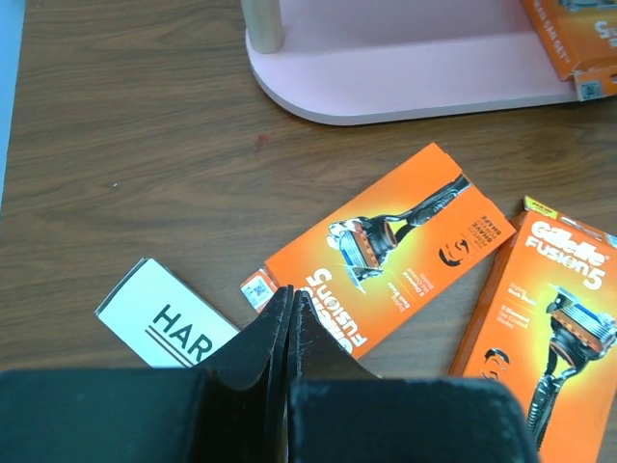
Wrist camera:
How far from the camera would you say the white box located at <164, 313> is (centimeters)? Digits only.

26.5

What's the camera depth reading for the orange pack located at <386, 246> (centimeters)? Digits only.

29.1

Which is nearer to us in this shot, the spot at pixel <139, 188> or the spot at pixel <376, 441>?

spot at pixel <376, 441>

